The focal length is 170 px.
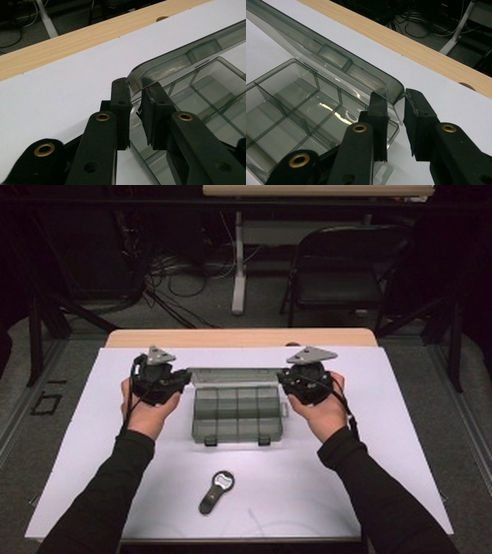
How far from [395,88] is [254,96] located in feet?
0.762

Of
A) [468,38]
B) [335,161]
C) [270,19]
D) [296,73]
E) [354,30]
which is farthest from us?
[468,38]

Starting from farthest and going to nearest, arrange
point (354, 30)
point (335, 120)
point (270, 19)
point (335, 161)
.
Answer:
point (354, 30)
point (335, 120)
point (270, 19)
point (335, 161)

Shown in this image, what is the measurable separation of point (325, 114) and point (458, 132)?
0.709 feet

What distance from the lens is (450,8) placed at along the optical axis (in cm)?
158.7

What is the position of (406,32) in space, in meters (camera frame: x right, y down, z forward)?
(0.353, -0.563, 1.554)

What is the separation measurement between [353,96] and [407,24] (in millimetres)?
1626

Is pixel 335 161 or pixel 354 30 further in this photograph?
pixel 354 30

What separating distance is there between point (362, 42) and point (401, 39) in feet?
0.376

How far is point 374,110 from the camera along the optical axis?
0.267 ft

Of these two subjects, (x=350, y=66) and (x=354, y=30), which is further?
(x=354, y=30)

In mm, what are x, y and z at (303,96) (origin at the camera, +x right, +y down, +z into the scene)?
(-104, 7, 273)

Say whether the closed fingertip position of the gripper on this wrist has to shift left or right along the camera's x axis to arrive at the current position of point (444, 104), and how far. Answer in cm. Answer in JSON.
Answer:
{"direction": "right", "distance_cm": 11.3}

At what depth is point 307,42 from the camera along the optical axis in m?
0.109

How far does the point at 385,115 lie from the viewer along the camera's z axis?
7.7 centimetres

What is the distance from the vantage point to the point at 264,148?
219 millimetres

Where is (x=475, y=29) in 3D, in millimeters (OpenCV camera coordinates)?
(1000, -597, 1491)

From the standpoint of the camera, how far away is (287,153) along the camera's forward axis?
0.711ft

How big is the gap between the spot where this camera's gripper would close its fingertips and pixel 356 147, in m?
0.058

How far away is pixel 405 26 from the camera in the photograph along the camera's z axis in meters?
1.618

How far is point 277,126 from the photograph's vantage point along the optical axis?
23.8 centimetres

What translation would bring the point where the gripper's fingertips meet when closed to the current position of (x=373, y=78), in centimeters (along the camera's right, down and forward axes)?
(-1.4, -1.4, -1.7)

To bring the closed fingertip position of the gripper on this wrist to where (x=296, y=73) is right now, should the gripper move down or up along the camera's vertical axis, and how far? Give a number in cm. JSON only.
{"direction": "up", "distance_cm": 3.8}

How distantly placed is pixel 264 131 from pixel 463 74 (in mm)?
384

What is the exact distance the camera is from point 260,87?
0.762 feet
